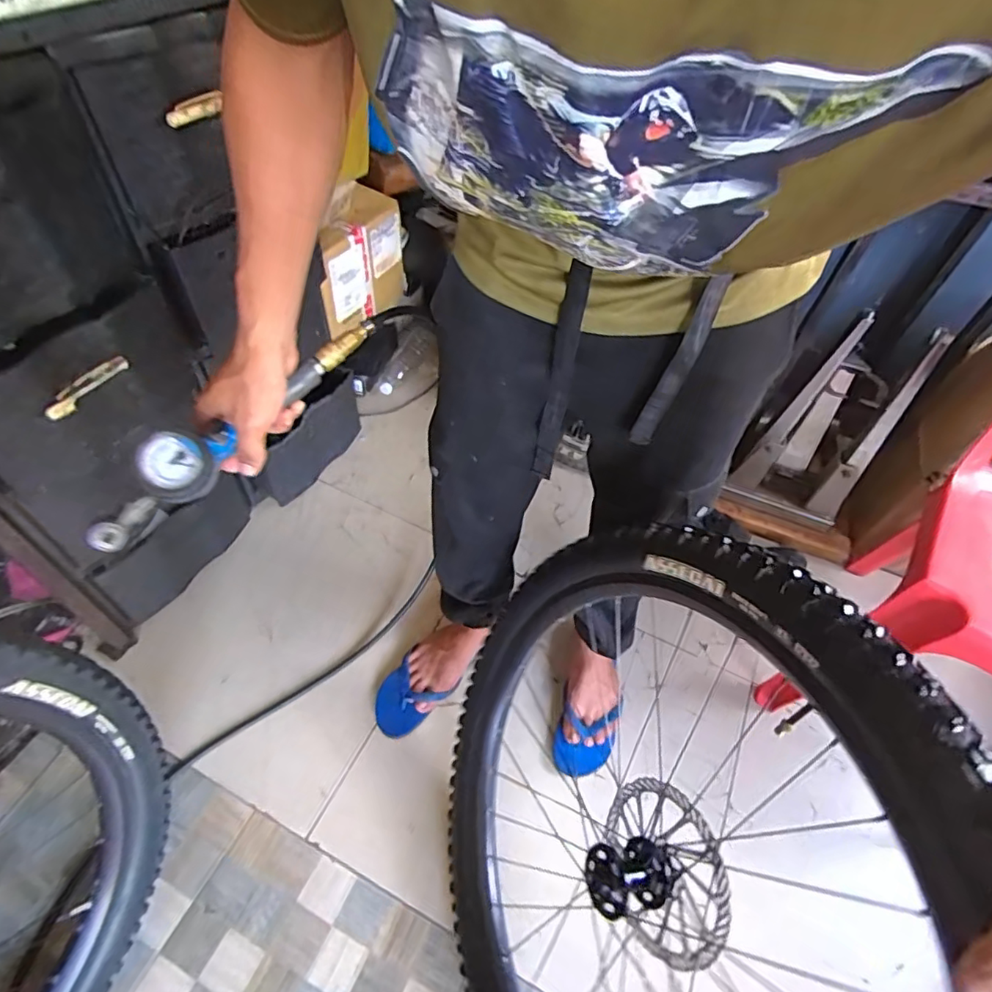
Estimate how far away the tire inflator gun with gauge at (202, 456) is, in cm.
52.9
